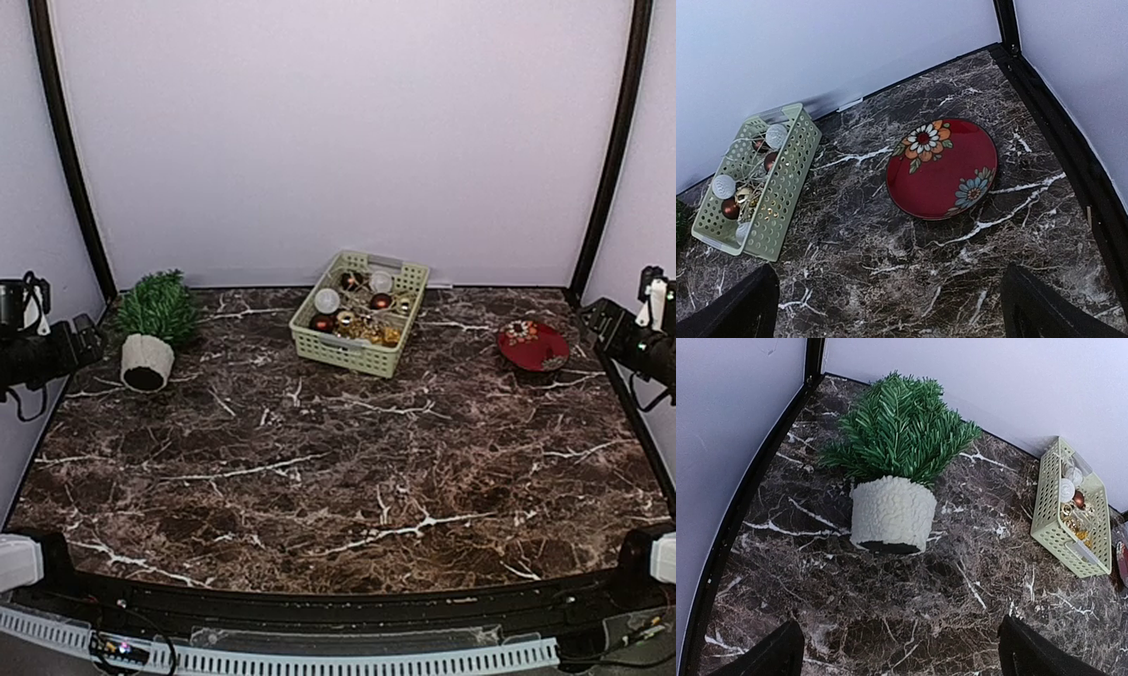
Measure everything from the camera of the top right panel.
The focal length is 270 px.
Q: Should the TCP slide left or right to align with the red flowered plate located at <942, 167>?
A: Right
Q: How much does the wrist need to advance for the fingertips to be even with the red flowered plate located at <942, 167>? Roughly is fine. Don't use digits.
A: Twenty-six centimetres
